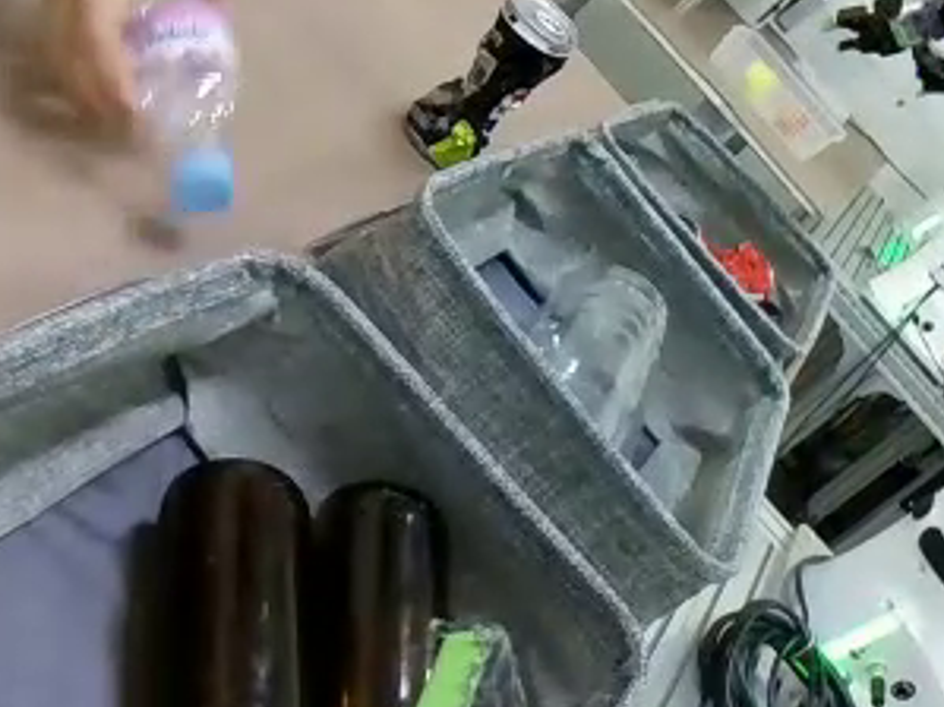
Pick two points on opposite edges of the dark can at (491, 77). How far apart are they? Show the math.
Real span ≈ 13.5 cm
Opposite edges: (421, 150), (559, 7)
Apparent span = √((559 - 421)² + (150 - 7)²) = 199 px
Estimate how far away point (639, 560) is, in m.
0.470
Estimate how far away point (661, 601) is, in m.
0.474
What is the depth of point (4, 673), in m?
0.303
